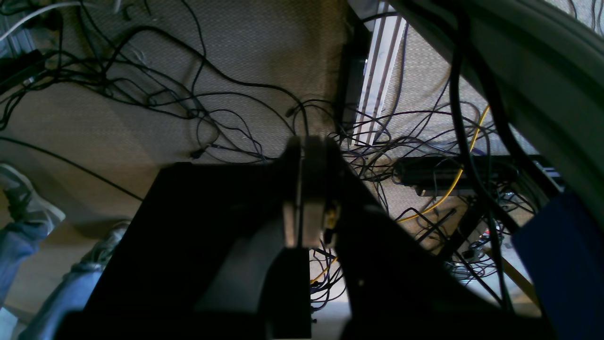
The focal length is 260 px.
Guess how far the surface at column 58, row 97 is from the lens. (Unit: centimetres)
68.5 centimetres

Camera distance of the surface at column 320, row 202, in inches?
3.5 inches

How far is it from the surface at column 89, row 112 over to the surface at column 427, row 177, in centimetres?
107.8 centimetres

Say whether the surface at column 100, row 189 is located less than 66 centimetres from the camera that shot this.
No

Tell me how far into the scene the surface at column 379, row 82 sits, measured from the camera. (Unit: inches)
25.7 inches

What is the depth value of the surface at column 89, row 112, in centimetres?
71.9 centimetres

